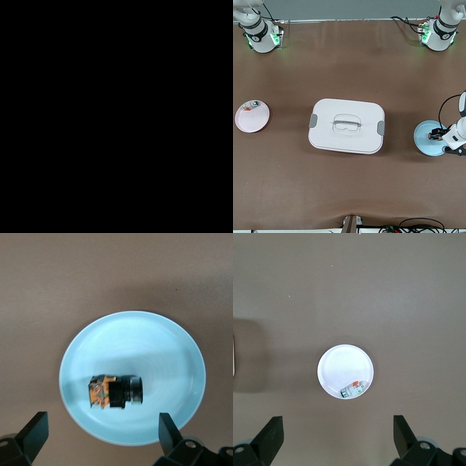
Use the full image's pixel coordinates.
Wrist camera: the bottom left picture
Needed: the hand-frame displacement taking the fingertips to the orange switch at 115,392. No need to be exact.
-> Right 1 centimeter; up 1 centimeter; forward 7 centimeters.
